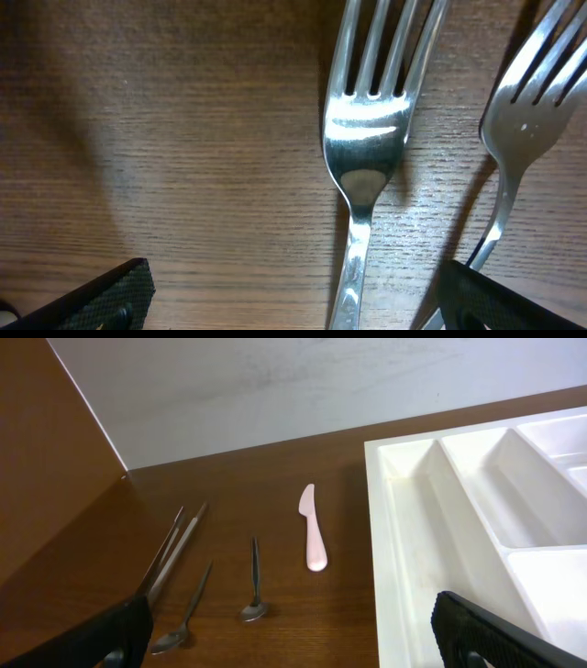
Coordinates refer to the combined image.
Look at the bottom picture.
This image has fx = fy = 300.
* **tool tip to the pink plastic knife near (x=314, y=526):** 11 in
